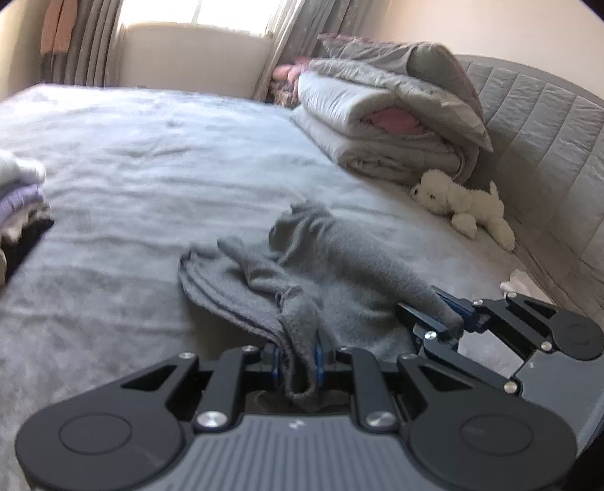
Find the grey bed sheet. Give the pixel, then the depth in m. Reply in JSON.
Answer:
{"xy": [145, 158], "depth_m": 0.452}

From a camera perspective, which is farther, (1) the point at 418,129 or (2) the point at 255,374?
(1) the point at 418,129

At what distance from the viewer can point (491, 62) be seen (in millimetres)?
818

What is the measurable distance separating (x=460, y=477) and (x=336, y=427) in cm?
3.1

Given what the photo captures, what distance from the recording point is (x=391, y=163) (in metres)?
0.736

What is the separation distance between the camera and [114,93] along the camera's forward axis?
0.943m

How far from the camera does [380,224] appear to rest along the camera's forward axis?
0.500m

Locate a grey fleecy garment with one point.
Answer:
(299, 273)

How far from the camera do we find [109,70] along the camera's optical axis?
5.054 ft

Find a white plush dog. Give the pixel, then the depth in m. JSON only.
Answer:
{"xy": [465, 204], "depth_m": 0.620}

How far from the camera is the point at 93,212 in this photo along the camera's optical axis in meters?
0.286

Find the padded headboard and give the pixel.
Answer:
(538, 123)

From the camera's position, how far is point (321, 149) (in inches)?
32.56

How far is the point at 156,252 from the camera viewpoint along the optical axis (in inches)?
10.64

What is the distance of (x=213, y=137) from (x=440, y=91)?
589 millimetres

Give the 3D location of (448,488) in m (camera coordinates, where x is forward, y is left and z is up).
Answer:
(0.034, -0.028, -0.044)

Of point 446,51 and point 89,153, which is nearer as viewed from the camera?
point 89,153

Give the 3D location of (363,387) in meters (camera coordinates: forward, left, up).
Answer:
(0.072, -0.017, -0.039)

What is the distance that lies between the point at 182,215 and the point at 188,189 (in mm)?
78

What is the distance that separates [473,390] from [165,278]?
0.254 metres

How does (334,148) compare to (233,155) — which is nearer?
(233,155)
